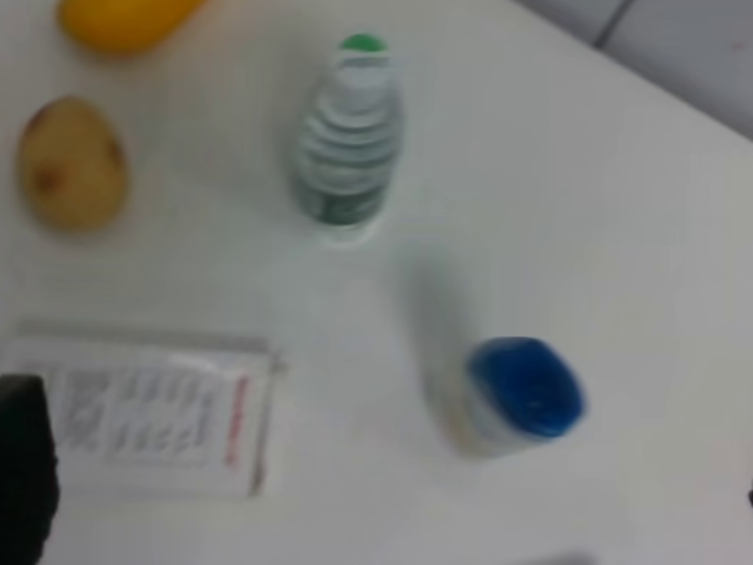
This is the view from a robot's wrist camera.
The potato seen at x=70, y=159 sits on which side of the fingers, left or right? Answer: left
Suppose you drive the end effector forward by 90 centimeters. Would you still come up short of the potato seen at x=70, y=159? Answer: no
